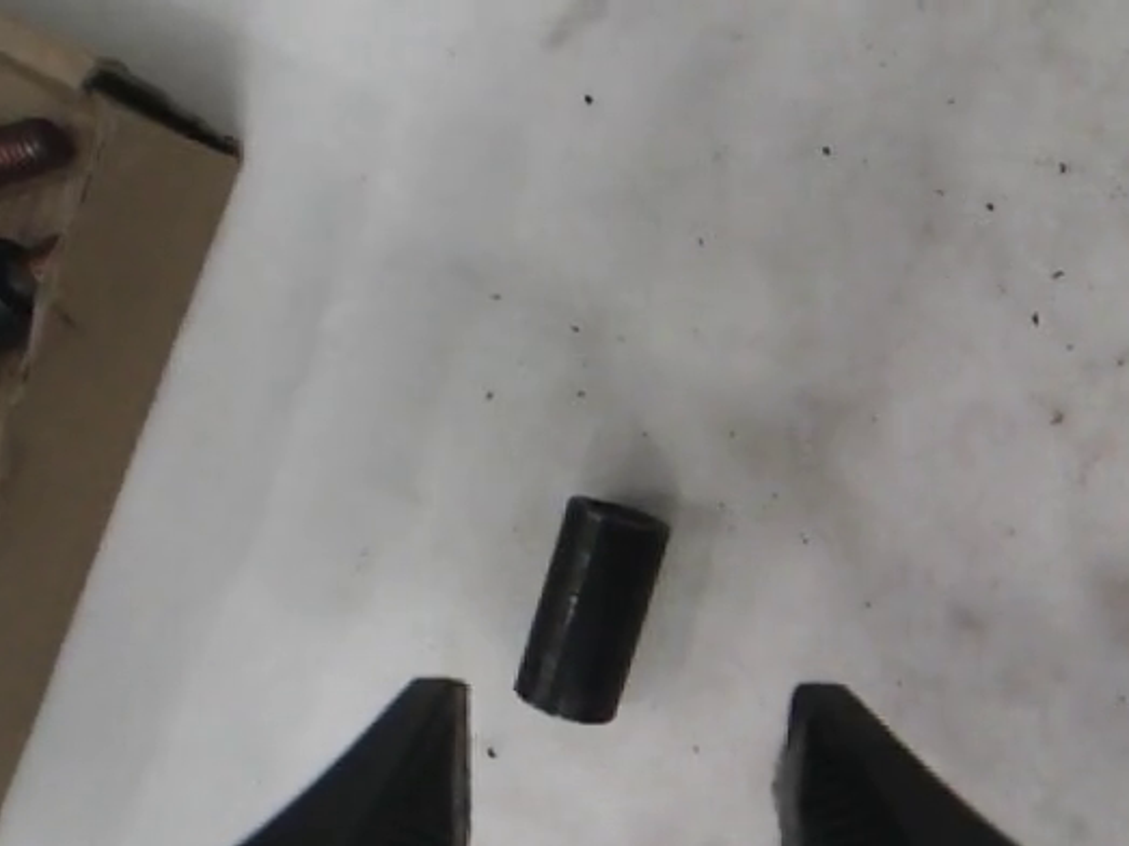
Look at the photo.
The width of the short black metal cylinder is 2 cm.
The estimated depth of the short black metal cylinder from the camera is 17 cm.
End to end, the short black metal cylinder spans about 4 cm.
